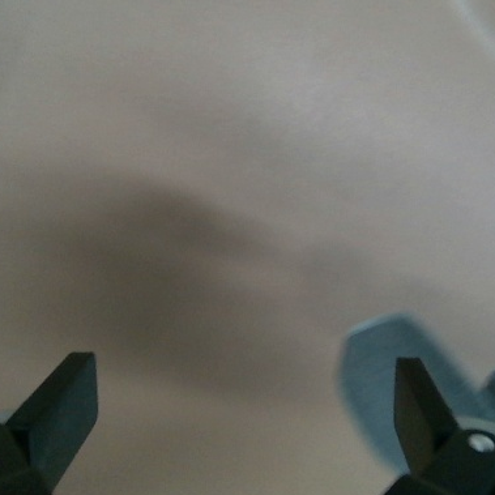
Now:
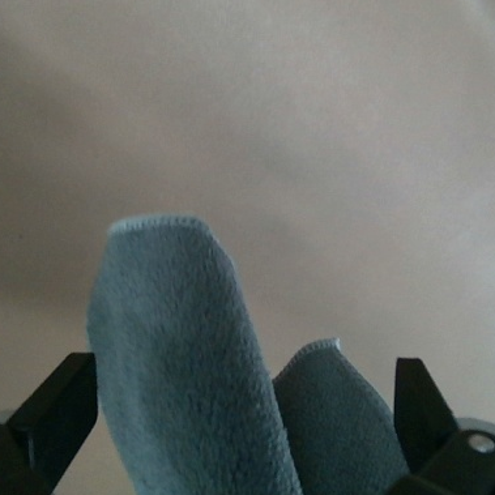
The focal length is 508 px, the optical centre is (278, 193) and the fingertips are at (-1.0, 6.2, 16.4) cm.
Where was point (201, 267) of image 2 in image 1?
[419, 342]
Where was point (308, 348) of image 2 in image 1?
[493, 373]
